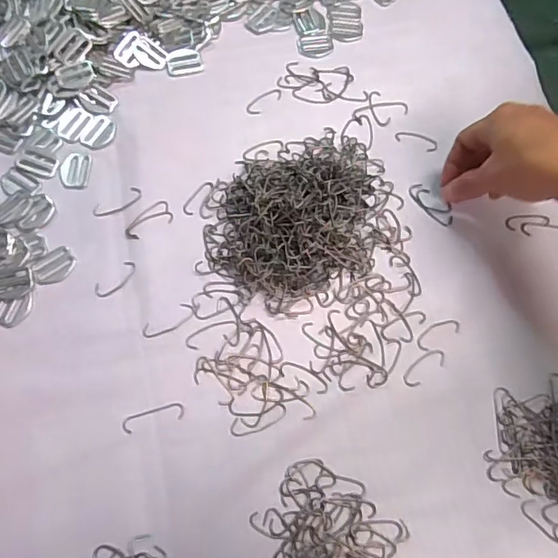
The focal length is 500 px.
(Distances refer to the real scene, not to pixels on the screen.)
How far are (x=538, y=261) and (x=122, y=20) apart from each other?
0.411 meters

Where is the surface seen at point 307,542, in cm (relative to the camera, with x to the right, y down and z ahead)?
(1.8, 17.0, 32.0)

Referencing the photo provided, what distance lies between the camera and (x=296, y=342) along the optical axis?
367mm

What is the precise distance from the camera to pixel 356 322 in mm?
374

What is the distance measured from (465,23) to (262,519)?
472 mm

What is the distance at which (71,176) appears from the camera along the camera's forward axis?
41.1cm

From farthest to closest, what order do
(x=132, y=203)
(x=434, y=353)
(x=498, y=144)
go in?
(x=132, y=203) > (x=434, y=353) > (x=498, y=144)

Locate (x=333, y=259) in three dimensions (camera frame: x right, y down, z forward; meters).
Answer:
(0.042, -0.015, 0.381)

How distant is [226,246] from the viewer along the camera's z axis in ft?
1.282

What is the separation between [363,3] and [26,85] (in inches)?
12.53

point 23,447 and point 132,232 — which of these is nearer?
point 23,447

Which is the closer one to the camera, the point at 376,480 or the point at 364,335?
the point at 376,480

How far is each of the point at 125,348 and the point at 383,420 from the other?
19.3 cm

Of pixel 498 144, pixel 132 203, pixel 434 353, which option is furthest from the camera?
pixel 132 203

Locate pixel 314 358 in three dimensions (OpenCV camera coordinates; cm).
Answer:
(2.6, 5.8, 36.4)

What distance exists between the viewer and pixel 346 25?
47.2cm

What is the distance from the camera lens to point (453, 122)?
0.433 metres

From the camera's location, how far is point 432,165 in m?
0.419

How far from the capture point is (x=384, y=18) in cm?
47.9

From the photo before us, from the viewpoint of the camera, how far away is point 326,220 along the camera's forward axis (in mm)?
377

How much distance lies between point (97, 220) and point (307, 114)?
0.657ft

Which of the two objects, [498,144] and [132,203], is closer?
[498,144]

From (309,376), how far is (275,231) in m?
0.109
